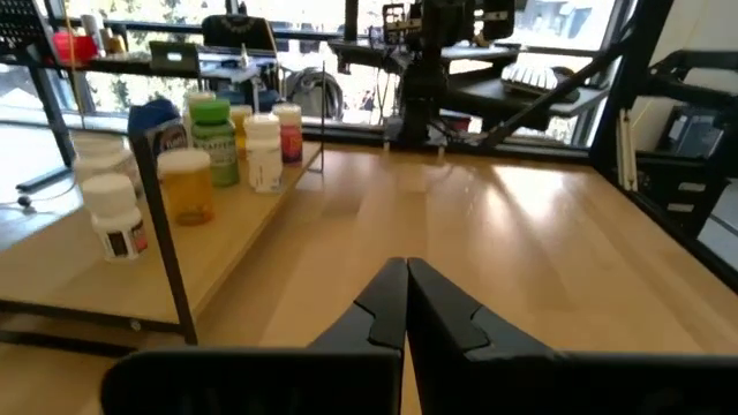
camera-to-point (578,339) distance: 318 millimeters
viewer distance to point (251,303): 336 millimeters
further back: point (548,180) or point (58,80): point (58,80)
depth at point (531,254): 426 millimeters
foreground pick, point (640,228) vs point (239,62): point (640,228)
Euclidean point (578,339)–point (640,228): 259 millimeters
